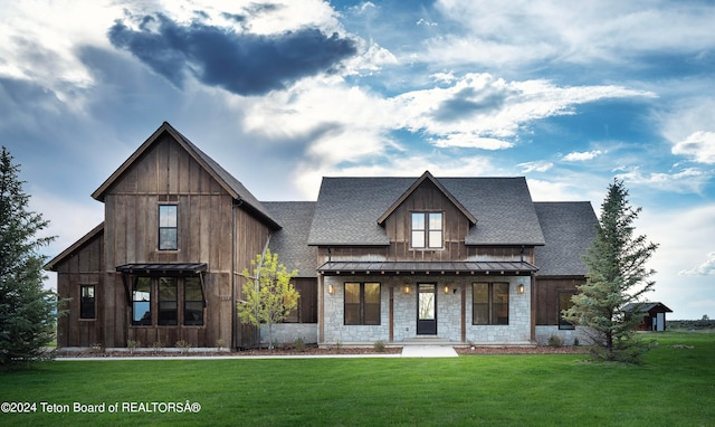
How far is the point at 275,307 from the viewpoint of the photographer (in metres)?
28.0

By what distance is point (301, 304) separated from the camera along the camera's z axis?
103 ft

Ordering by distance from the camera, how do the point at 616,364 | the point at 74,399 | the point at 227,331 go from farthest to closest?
the point at 227,331 → the point at 616,364 → the point at 74,399

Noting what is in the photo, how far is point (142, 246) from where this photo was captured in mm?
27094

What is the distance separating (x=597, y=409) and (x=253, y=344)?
62.9 feet

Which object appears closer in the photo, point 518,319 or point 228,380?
point 228,380

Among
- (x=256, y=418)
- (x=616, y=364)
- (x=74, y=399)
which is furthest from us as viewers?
(x=616, y=364)

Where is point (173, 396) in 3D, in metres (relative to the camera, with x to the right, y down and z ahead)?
(-4.29, 4.26, 14.99)

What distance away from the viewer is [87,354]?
85.4 feet

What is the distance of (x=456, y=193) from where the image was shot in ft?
110

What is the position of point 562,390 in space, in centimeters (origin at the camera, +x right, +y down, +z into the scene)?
(506, 437, 1584)

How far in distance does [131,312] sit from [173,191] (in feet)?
17.6

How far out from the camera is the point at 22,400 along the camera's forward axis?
49.1 feet

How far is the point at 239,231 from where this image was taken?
28.4m

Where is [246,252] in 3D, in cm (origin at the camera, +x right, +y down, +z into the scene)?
(-511, 177, 2952)

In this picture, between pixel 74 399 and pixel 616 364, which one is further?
pixel 616 364

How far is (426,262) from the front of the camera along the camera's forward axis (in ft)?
96.1

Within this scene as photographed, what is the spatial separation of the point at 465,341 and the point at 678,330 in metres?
30.4

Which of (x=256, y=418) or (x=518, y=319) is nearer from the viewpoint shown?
(x=256, y=418)

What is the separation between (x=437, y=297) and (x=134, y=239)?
13.5 meters

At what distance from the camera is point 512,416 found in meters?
12.8

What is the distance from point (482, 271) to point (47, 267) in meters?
17.5

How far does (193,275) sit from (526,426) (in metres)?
17.7
